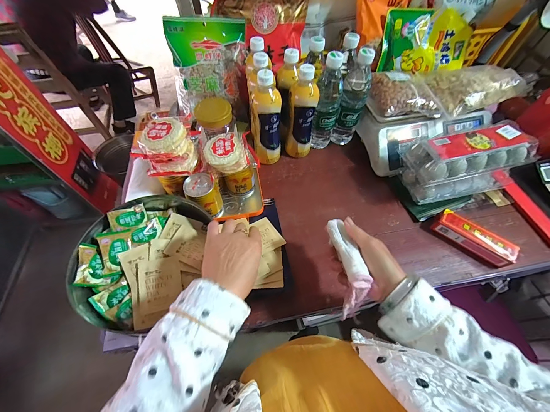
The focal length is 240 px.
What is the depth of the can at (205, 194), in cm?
48.0
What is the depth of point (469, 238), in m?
0.434
